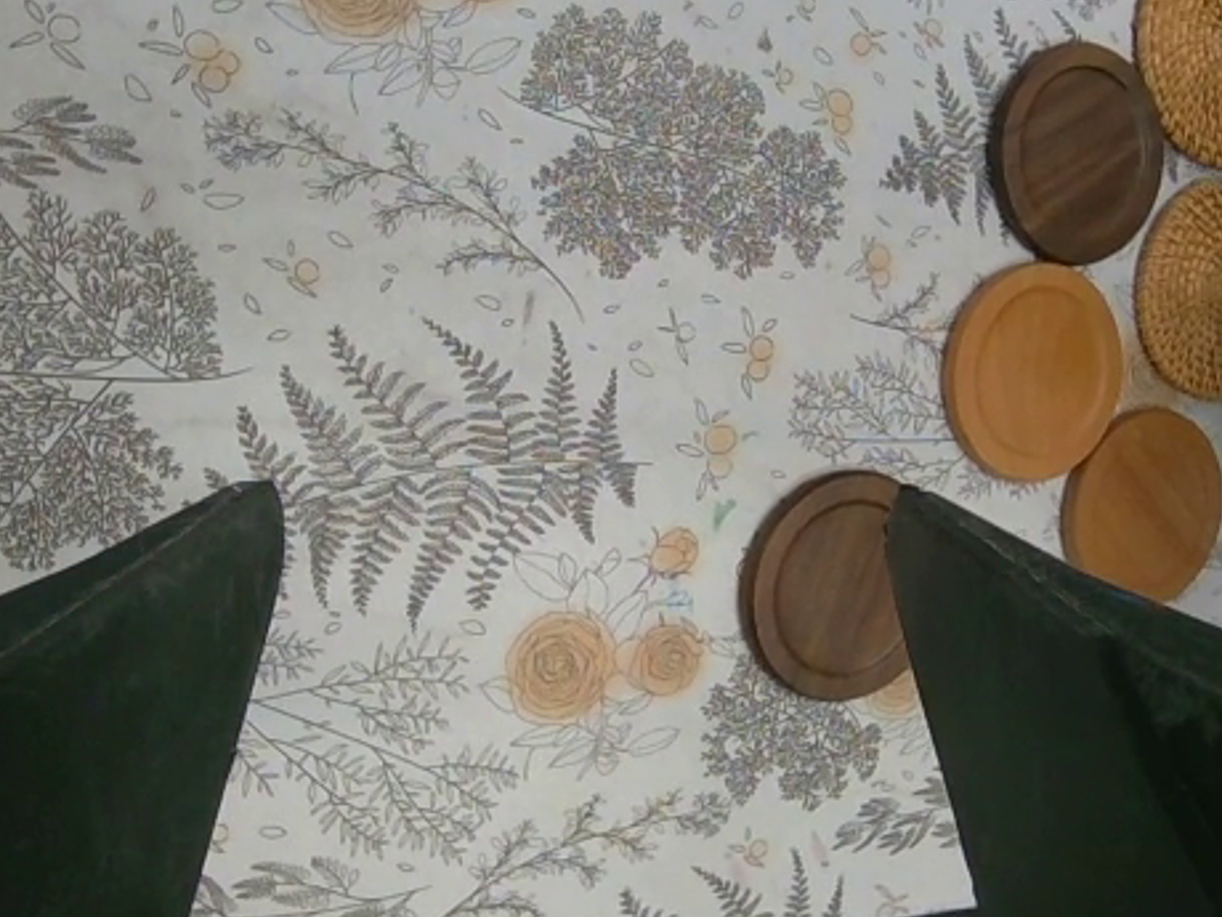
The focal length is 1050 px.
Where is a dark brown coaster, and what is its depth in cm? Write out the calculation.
Position in the image: (814, 578)
Endpoints: (815, 479), (829, 700)
Apparent size = √((829 - 815)² + (700 - 479)²) = 221 px
Real size ≈ 8.7 cm
Depth = focal length · real size / apparent size = 1050 · 8.7 / 221 = 41.3 cm
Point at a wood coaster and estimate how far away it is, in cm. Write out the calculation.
Position in the image: (1079, 139)
Endpoints: (1077, 43), (1077, 261)
Apparent size = 261 - 43 = 218 px
Real size ≈ 8.8 cm
Depth = focal length · real size / apparent size = 1050 · 8.8 / 218 = 42.4 cm
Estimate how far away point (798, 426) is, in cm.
39.1
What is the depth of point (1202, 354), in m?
0.46
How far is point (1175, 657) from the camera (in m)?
0.09
